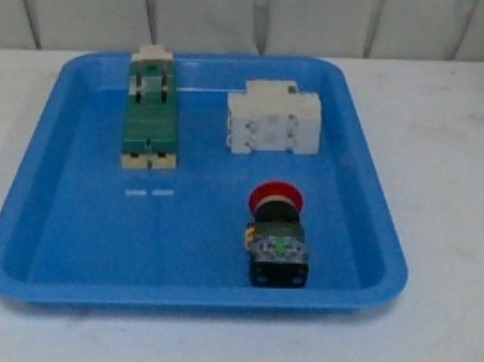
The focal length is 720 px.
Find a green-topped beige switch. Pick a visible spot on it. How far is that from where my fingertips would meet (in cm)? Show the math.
Where the fingertips would meet: pixel (266, 268), depth ≈ 10.2 cm
Green-topped beige switch: pixel (151, 108), depth ≈ 60.1 cm
Ahead = object depth − fingertip depth = 60.1 − 10.2 = 49.9 cm
Right of the fingertips ≈ -5.3 cm
Down from the fingertips ≈ -2.9 cm
Distance = √(ahead² + right² + down²) = √(49.9² + (-5.3)² + (-2.9)²) = 50.3 cm
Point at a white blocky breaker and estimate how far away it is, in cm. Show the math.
Location: (275, 119)
Edges: (229, 115), (322, 118)
Apparent size = √((322 − 229)² + (118 − 115)²) = 93 px
True size ≈ 7.6 cm
Distance from the camera = focal length × true size ÷ apparent size = 720 × 7.6 ÷ 93 = 58.8 cm
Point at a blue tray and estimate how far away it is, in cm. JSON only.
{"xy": [79, 251], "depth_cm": 49.6}
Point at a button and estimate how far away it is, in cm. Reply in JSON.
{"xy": [276, 235], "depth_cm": 46.4}
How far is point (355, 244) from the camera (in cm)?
49.5
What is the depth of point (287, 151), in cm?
60.4
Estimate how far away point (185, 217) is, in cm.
52.8
